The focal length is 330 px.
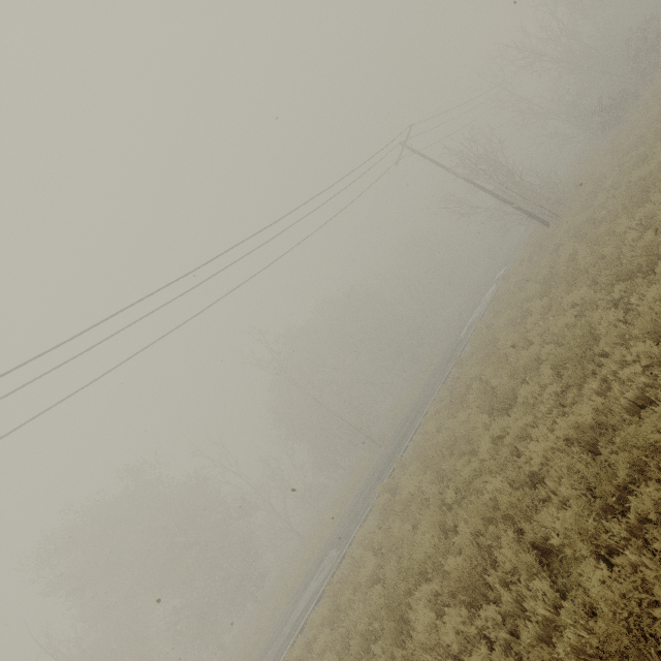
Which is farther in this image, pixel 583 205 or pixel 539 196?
pixel 539 196

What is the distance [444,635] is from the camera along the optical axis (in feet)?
17.2

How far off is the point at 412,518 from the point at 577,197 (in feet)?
62.7

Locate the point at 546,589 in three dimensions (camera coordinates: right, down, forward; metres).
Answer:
(2.81, 3.36, 4.29)

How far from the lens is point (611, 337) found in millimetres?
6359

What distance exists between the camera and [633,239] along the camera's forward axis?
8.72 meters

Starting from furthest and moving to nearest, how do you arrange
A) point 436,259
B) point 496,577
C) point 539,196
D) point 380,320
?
point 436,259, point 380,320, point 539,196, point 496,577

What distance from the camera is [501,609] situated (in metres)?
4.71

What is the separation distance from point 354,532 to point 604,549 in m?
13.6

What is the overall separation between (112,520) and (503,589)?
33.5 metres

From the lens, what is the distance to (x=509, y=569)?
4.82 meters

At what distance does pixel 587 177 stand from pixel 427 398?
16399mm

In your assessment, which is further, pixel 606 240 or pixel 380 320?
pixel 380 320

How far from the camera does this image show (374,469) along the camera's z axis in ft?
70.8

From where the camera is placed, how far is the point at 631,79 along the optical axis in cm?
2602

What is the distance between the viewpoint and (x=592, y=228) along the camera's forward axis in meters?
12.7

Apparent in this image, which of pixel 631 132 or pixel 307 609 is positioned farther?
pixel 631 132

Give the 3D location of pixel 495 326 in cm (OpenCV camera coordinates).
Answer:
(847, -19, 1698)

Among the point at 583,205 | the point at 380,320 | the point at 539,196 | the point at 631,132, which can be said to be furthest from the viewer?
the point at 380,320
